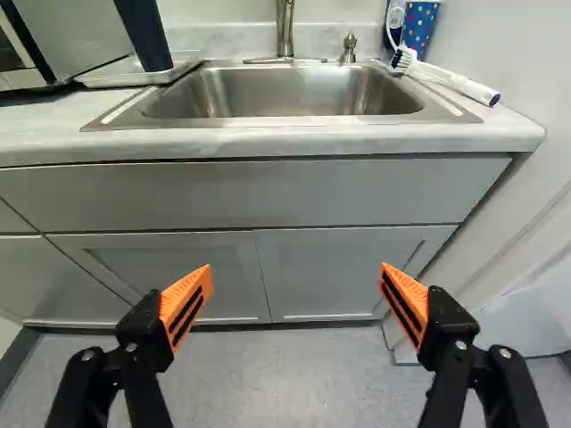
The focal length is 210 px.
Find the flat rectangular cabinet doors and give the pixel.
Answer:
[330,267]

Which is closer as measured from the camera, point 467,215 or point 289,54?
point 467,215

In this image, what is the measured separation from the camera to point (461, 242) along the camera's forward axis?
0.480 m

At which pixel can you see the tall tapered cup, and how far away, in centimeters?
[144, 36], 46.5 centimeters

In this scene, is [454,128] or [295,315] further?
[295,315]

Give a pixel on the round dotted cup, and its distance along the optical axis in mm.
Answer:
(419, 27), 555 mm

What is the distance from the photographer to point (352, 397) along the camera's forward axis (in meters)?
0.775

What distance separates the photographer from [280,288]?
653mm

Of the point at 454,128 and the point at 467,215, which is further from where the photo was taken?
the point at 467,215

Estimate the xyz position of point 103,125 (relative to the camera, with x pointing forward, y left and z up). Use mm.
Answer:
(333, 302, 153)

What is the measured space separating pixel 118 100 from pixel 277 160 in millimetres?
366

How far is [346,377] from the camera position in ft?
2.677

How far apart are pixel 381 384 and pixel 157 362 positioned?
3.164ft

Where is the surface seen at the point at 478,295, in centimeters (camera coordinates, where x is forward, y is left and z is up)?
(44.9, -39.4, -15.7)

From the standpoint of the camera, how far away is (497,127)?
31.5 cm

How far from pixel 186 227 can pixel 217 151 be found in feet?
0.653

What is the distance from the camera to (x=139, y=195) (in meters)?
0.373

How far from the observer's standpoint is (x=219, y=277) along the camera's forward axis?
59.5 cm

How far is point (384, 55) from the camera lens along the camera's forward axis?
71.3 centimetres

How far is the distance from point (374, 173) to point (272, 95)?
1.632 ft
